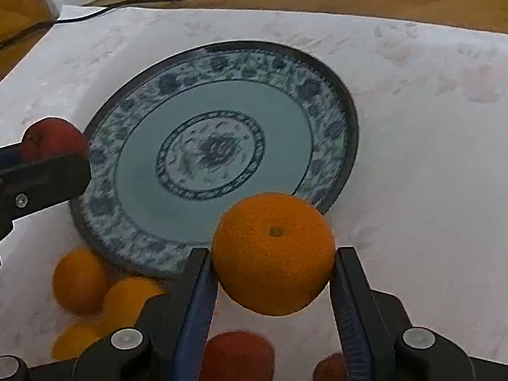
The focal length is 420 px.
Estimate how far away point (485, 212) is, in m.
0.192
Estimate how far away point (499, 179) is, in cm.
20.2
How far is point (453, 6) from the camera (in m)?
0.316
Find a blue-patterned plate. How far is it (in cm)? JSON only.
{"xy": [219, 123], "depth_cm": 26.1}
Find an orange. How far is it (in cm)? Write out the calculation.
Location: (273, 246)
Edges: (214, 234), (330, 273)
Size in the image = sqrt((330 - 214)^2 + (273 - 234)^2) = 122 px
Real size ≈ 3.2 cm
Depth = focal length * real size / size in the image = 420 * 3.2 / 122 = 11.0 cm
